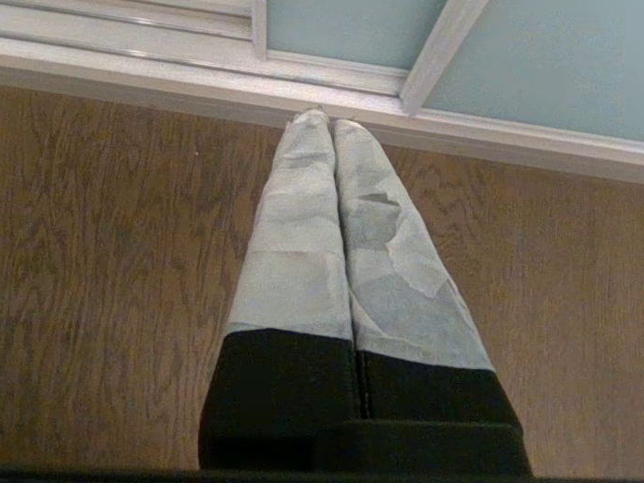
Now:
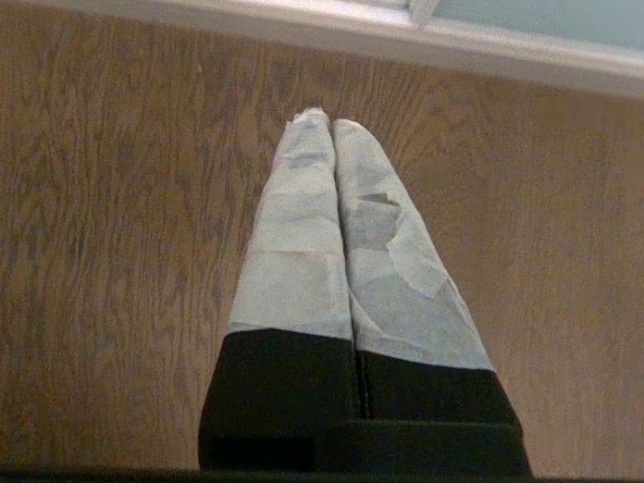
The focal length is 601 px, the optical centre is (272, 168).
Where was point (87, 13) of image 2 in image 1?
[87, 98]
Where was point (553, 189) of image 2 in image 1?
[545, 271]
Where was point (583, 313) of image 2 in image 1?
[579, 397]
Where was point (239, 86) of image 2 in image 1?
[234, 170]
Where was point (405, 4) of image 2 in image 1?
[396, 94]
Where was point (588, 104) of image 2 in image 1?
[576, 186]
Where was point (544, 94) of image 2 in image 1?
[533, 177]
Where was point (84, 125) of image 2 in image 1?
[82, 209]
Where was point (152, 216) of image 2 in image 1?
[147, 301]
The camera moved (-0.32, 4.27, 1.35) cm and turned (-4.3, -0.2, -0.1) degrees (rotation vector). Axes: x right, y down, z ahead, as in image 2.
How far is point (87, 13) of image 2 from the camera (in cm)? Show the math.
Match in image 1: (87, 98)
Lens distortion: small
Without the rotation = (87, 98) rotated by (4.3, 0.2, 0.1) degrees = (87, 52)
Parallax in y = 52 − 13 = 39 px
Pixels from centre = 52 − 168 = -116 px
Depth = (focal length × move down − pixels from centre × move ahead) / parallax = (601 × 4.27 − (-116) × 1.35) / 39 = (2566.27 − (-156.6)) / 39 = 2722.87 / 39 = 69.8 cm
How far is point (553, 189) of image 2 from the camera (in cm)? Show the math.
Match in image 1: (545, 271)
Lens distortion: small
Without the rotation = (545, 271) rotated by (4.3, 0.2, 0.1) degrees = (545, 226)
Parallax in y = 226 − 189 = 37 px
Pixels from centre = 226 − 168 = 58 px
Depth = (focal length × move down − pixels from centre × move ahead) / parallax = (601 × 4.27 − 58 × 1.35) / 37 = (2566.27 − 78.3) / 37 = 2487.97 / 37 = 67.2 cm
